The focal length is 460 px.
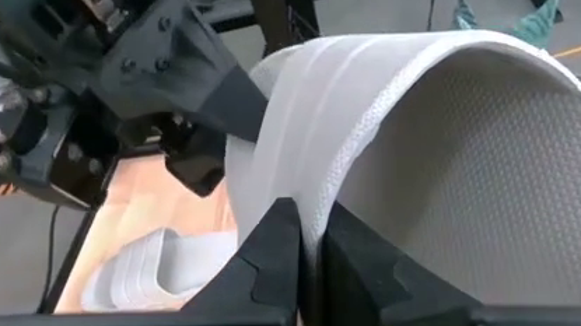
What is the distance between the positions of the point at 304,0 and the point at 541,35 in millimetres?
609

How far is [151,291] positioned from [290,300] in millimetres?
540

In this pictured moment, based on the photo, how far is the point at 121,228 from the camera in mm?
714

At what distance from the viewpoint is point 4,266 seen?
1851mm

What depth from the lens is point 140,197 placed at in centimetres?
75.5

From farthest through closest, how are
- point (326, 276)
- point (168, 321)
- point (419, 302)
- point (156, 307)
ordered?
1. point (156, 307)
2. point (326, 276)
3. point (419, 302)
4. point (168, 321)

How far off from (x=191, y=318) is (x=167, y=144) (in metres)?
0.198

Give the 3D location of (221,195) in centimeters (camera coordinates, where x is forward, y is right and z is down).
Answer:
(72.2, -11.0, 5.1)

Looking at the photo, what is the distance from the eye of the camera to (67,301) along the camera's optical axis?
0.632 meters

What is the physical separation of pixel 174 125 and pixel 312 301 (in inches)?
5.84

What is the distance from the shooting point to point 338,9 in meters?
2.708

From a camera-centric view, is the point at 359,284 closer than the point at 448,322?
No

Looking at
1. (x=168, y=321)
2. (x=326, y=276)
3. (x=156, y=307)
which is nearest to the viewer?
(x=168, y=321)

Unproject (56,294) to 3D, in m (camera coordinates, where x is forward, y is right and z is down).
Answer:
(0.644, -0.338, 0.190)

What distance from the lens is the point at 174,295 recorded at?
22.54 inches

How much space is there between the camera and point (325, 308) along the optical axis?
0.297 feet

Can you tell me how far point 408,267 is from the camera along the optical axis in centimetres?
7.2

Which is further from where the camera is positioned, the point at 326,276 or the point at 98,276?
the point at 98,276

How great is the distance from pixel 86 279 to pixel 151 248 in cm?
14.8

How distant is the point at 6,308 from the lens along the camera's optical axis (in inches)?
66.67

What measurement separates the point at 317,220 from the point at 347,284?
19mm

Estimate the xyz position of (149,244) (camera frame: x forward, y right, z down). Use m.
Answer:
(0.593, -0.186, 0.107)
